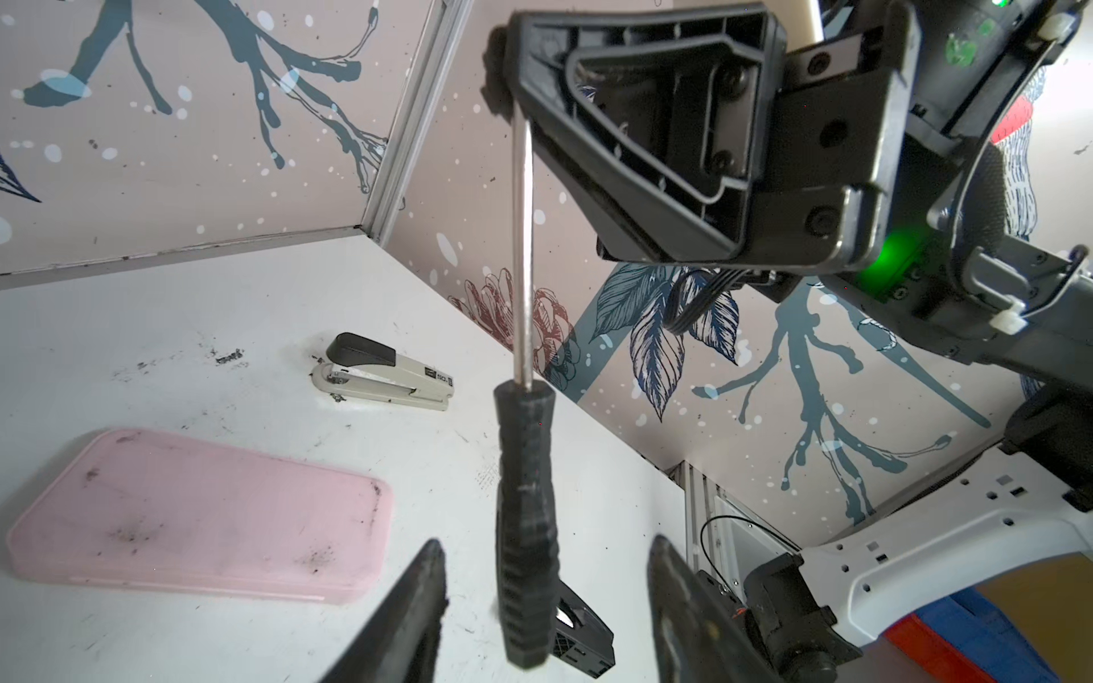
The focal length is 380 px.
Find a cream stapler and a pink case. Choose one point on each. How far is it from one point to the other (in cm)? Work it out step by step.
Cream stapler: pixel (366, 371), depth ≈ 42.1 cm
Pink case: pixel (168, 510), depth ≈ 25.1 cm
Gap across the image ≈ 8.7 cm
Depth gap = 42.1 - 25.1 = 17.0 cm
Straight-line distance = sqrt(gap across the image^2 + depth gap^2) = sqrt(8.7^2 + 17.0^2) = 19.1 cm
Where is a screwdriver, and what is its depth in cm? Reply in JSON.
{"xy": [529, 589], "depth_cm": 9.2}
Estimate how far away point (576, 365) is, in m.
0.722
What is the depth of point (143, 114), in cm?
37.8
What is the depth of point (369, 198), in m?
0.717
